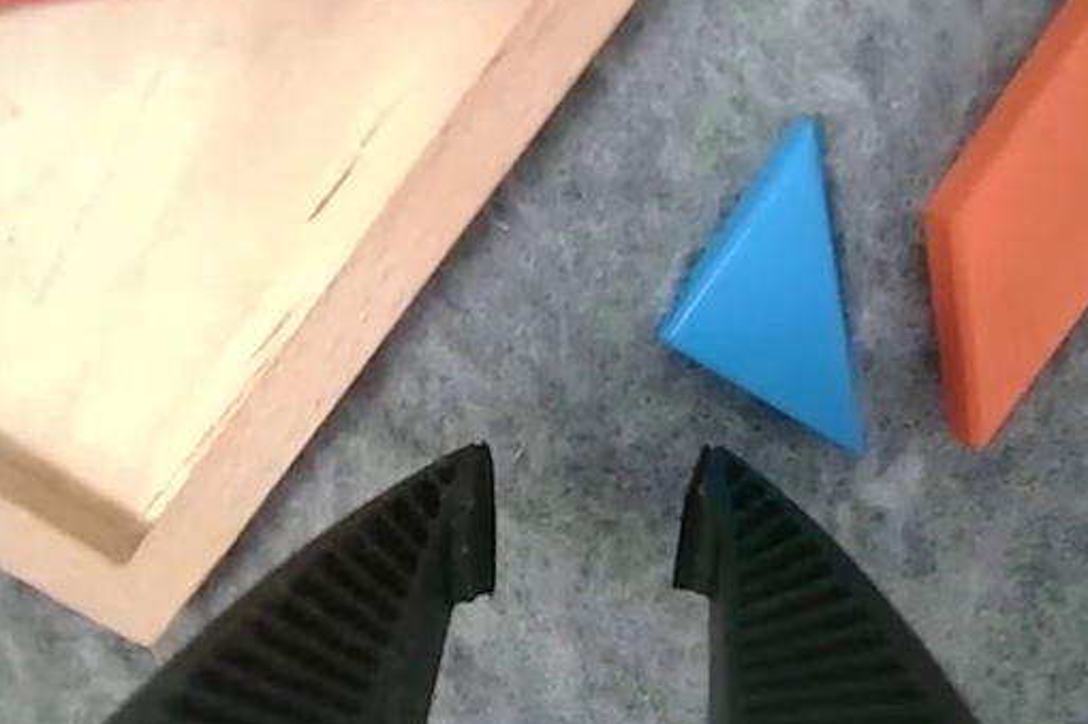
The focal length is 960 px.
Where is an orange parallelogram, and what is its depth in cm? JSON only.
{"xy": [1059, 167], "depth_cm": 12.5}
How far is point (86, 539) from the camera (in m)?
0.133
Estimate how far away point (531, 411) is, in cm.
13.9
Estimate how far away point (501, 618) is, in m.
0.146
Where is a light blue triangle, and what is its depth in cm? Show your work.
Pixel: (770, 295)
Endpoints: (668, 308), (840, 283)
Size in the image = √((840 - 668)² + (308 - 283)²) = 174 px
Physical size ≈ 2.3 cm
Distance = focal length · physical size / size in the image = 960 · 2.3 / 174 = 12.7 cm
